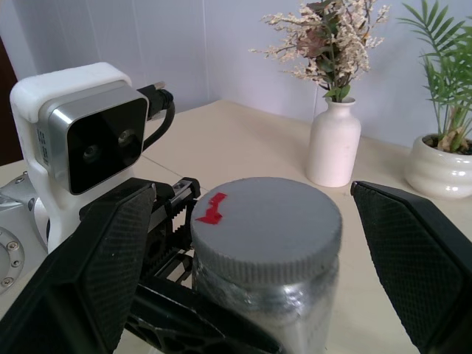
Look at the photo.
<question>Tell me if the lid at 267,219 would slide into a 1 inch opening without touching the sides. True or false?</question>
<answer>False</answer>
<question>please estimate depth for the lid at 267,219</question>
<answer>8.6 centimeters</answer>
